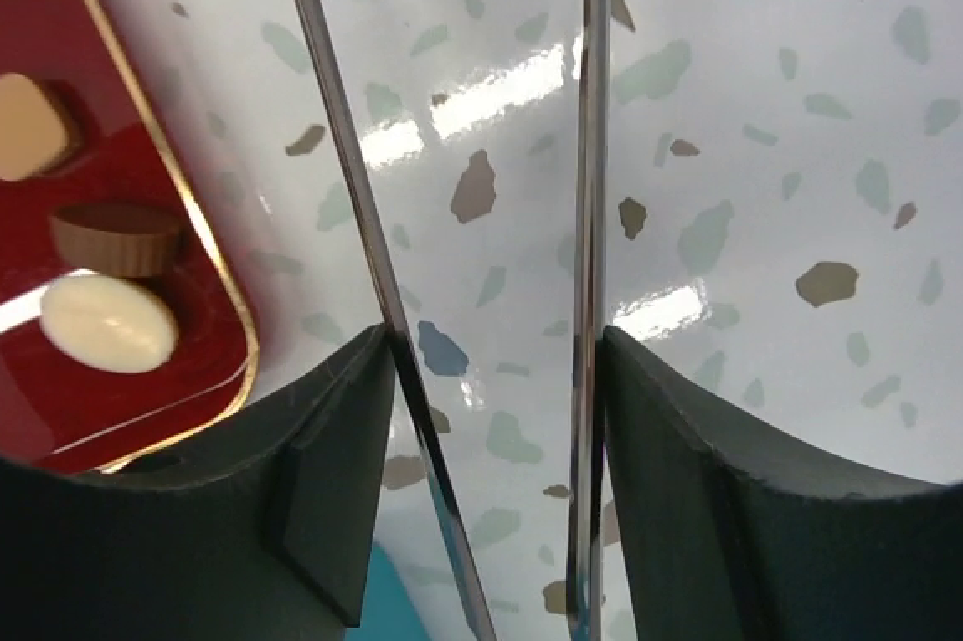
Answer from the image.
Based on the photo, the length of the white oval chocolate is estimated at 4.0 centimetres.
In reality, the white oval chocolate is 2.7 centimetres wide.
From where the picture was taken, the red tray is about 21.8 centimetres away.
